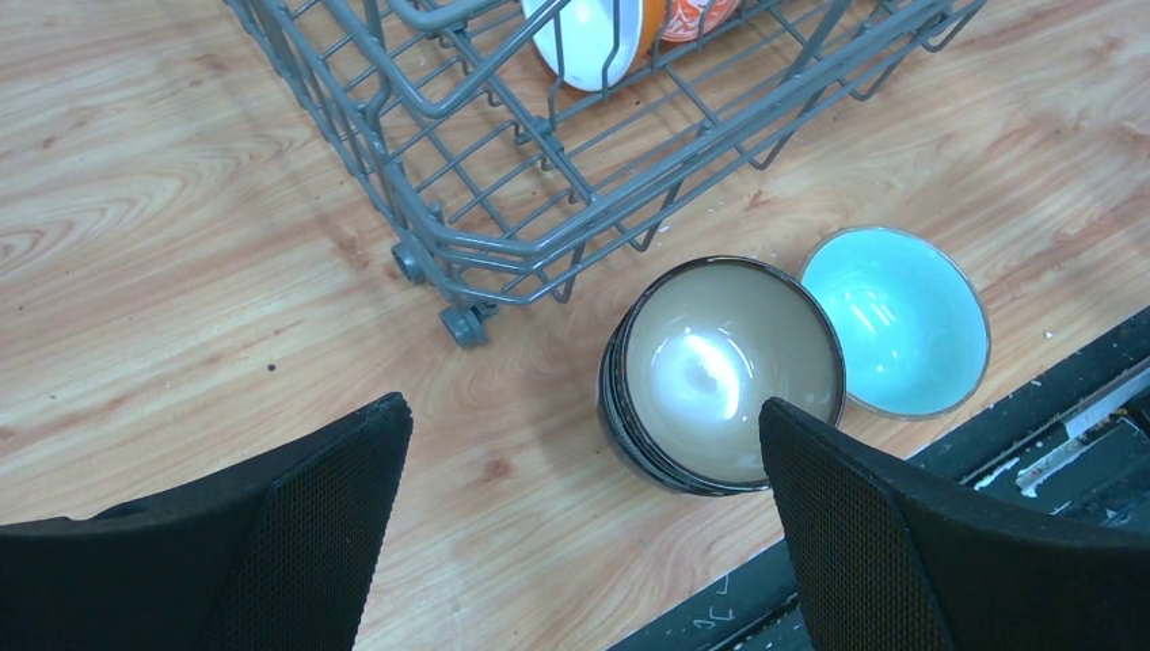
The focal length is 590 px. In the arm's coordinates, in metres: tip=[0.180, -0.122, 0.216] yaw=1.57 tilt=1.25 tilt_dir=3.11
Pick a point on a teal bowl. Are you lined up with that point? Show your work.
Teal bowl: pixel (893, 290)
Going straight down, the gripper lands at: (547, 492)
Offset right in the picture ≈ 0.212 m
Offset up in the picture ≈ 0.126 m
Picture right, in the arm's axes = (cos(yaw), sin(yaw)) = (cos(1.57), sin(1.57)) = (0.001, 1.000)
Picture up, in the arm's axes = (-sin(yaw), cos(yaw)) = (-1.000, 0.001)
Move = offset right × picture right + offset up × picture up = 0.212 × (0.001, 1.000) + 0.126 × (-1.000, 0.001) = (-0.126, 0.212) m
New position = tip + move = (0.180, -0.122) + (-0.126, 0.212) = (0.054, 0.090) m
Distance to move = √((-0.126)² + 0.212²) = 0.247 m
Lined up (within 0.02 m)? 0.247 ≥ 0.02, so no
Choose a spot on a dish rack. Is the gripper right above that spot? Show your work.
Dish rack: pixel (525, 172)
Going straight down, the gripper lands at: (547, 492)
Offset right in the picture ≈ -0.025 m
Offset up in the picture ≈ 0.214 m
Picture right, in the arm's axes = (cos(yaw), sin(yaw)) = (cos(1.57), sin(1.57)) = (0.001, 1.000)
Picture up, in the arm's axes = (-sin(yaw), cos(yaw)) = (-1.000, 0.001)
Move = offset right × picture right + offset up × picture up = -0.025 × (0.001, 1.000) + 0.214 × (-1.000, 0.001) = (-0.214, -0.025) m
New position = tip + move = (0.180, -0.122) + (-0.214, -0.025) = (-0.034, -0.147) m
Distance to move = √((-0.214)² + (-0.025)²) = 0.215 m
Lined up (within 0.02 m)? 0.215 ≥ 0.02, so no
